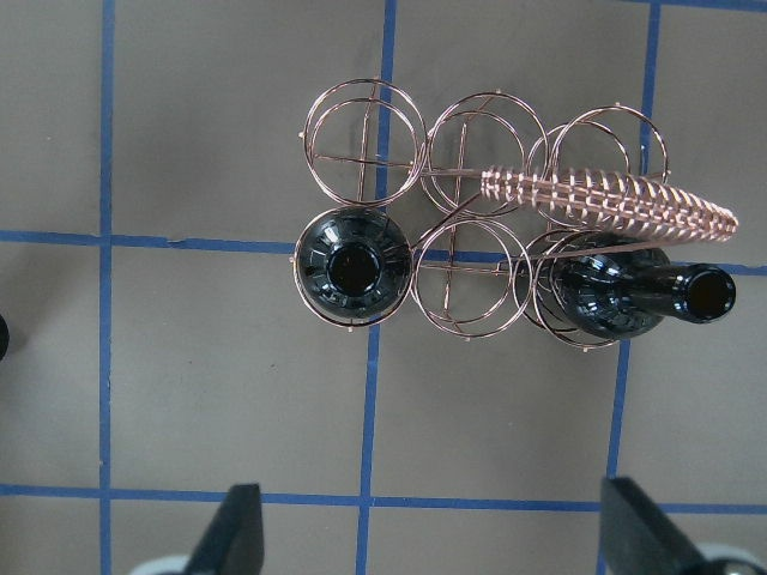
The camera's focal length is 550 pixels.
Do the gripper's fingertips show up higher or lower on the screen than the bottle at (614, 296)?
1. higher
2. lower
2. lower
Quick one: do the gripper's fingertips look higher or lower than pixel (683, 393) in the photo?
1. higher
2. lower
2. lower
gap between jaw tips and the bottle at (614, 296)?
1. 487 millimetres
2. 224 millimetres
2. 224 millimetres
